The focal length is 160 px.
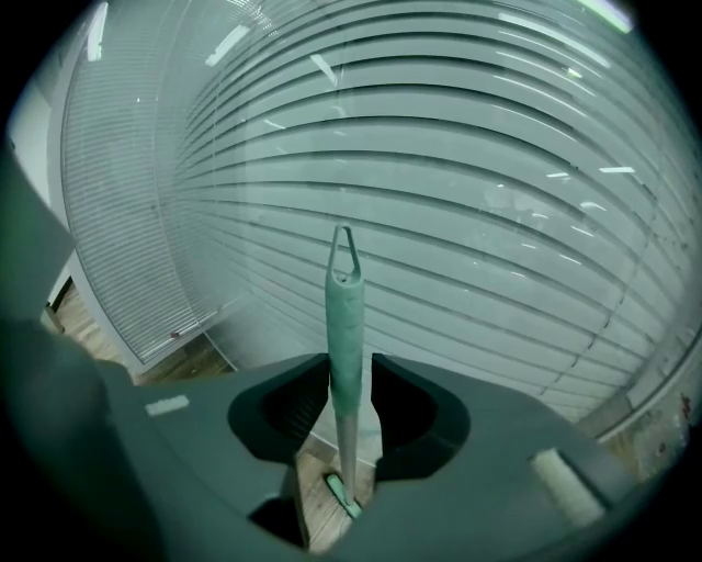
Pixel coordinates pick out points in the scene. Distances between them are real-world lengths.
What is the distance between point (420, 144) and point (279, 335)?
272 millimetres

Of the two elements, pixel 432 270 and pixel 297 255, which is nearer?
pixel 432 270

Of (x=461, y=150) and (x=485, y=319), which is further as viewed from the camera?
(x=485, y=319)

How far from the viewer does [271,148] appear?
11.3 centimetres

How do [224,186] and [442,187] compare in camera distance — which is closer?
[442,187]

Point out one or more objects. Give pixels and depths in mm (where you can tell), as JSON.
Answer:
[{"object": "glass wall", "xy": [495, 198]}, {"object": "broom", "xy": [344, 312], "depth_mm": 92}, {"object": "floor", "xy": [312, 516]}]

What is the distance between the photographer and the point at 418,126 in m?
0.068

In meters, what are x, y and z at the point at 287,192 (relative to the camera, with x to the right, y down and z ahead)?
(-0.052, -0.069, 0.123)

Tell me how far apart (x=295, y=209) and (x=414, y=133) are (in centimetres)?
10.0

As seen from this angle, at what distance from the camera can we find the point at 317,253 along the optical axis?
0.134 m

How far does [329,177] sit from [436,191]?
69 mm

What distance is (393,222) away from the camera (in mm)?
98

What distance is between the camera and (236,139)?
0.125 meters

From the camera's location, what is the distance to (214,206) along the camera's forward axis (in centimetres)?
18.8

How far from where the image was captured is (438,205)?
0.270 feet

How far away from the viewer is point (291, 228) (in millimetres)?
137

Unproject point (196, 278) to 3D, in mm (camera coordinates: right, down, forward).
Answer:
(-446, 7, 377)

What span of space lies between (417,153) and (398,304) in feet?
0.324
